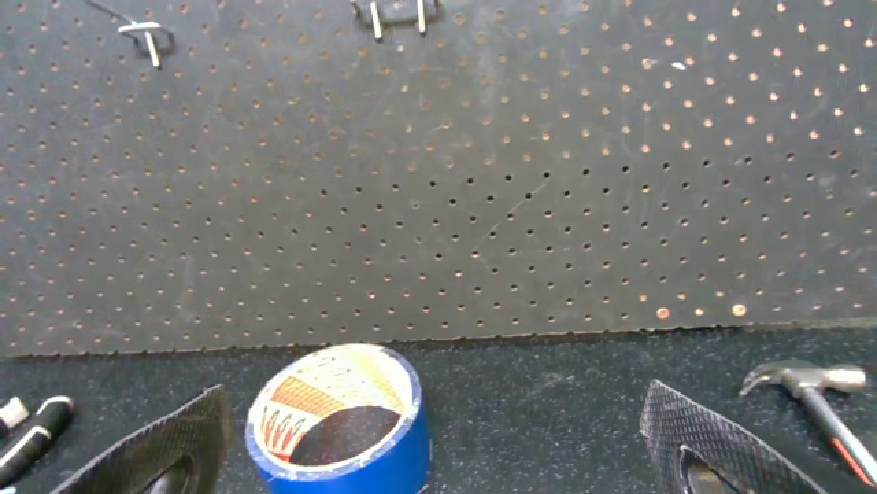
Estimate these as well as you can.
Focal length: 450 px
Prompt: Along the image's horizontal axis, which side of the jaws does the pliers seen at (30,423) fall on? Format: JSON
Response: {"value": "left"}

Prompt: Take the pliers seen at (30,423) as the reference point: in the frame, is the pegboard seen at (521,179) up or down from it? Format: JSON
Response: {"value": "up"}

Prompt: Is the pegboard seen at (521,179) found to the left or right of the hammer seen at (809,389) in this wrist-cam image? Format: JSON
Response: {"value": "left"}

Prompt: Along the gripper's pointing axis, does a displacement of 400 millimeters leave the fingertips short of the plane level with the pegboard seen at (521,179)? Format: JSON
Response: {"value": false}

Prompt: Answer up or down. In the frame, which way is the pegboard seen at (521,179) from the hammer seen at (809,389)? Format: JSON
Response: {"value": "up"}

